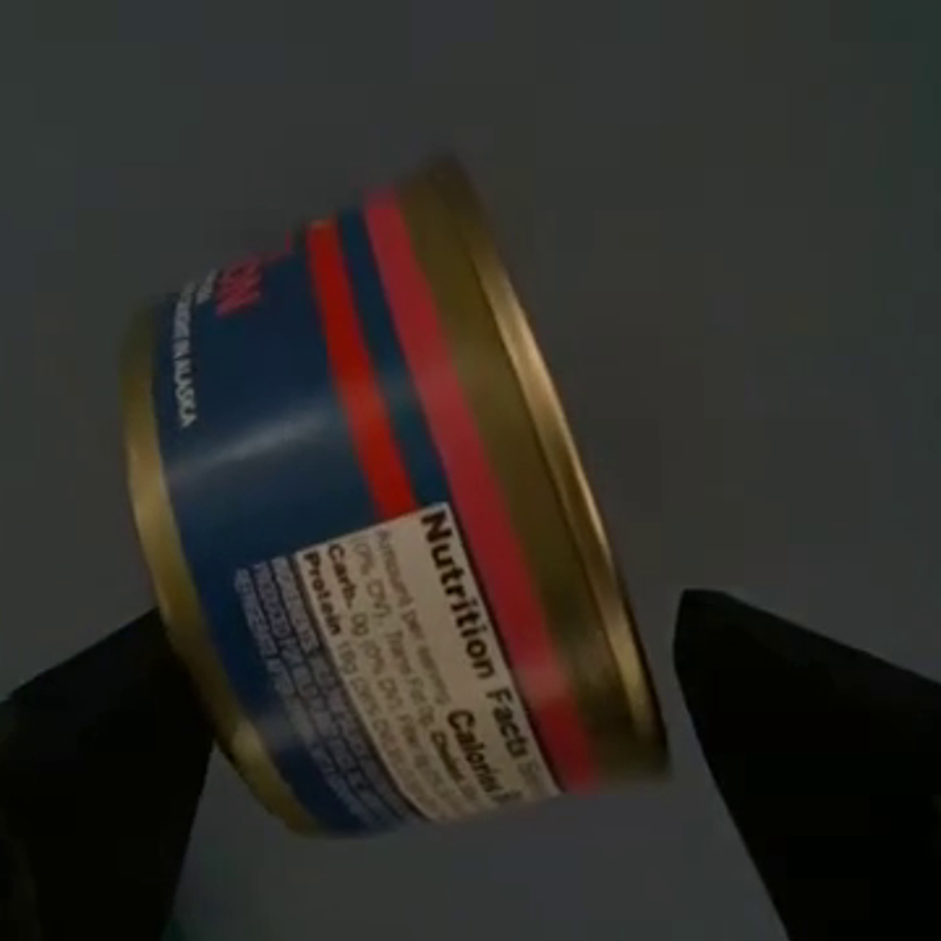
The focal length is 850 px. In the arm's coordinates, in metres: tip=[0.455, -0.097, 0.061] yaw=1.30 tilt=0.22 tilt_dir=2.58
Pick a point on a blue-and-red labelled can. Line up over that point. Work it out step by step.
Blue-and-red labelled can: pixel (396, 610)
Spot straight below the gripper: (452, 625)
Offset right in the image ≈ -0.010 m
Offset up in the image ≈ 0.012 m
Image right, in the arm's axes = (cos(yaw), sin(yaw)) = (cos(1.30), sin(1.30)) = (0.267, 0.964)
Image up, in the arm's axes = (-sin(yaw), cos(yaw)) = (-0.964, 0.267)
Move = offset right · image right + offset up · image up = -0.010 · (0.267, 0.964) + 0.012 · (-0.964, 0.267) = (-0.014, -0.006) m
New position = tip + move = (0.455, -0.097) + (-0.014, -0.006) = (0.441, -0.103) m
Length of the move = √((-0.014)² + (-0.006)²) = 0.015 m
Already lined up (within 0.02 m)? 0.015 < 0.02, so yes
